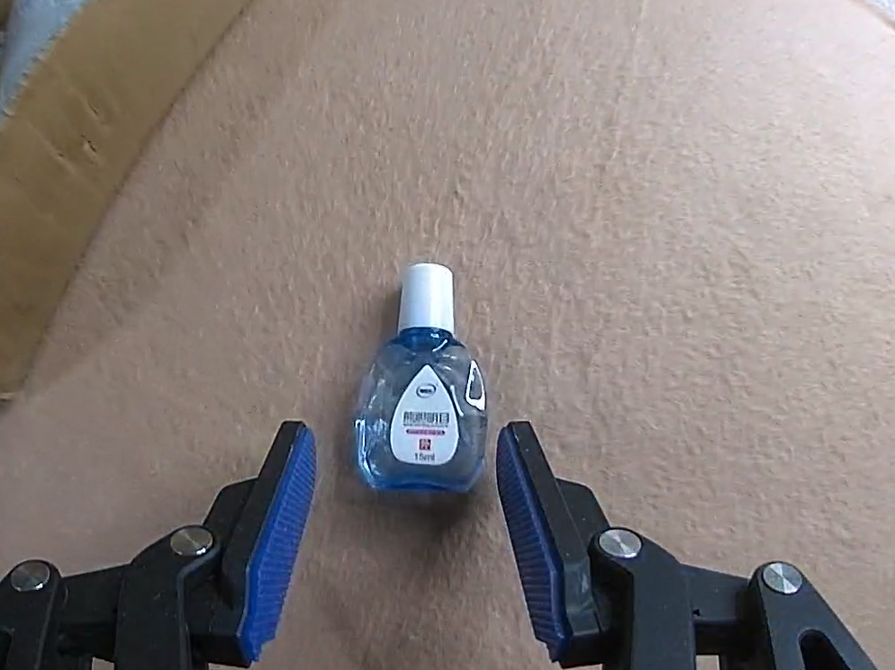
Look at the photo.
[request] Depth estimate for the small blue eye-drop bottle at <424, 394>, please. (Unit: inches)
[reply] About 4.8 inches.
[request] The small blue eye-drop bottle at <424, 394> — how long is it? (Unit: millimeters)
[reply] About 55 millimeters.
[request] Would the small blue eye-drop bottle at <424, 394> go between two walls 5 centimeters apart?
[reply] Yes.
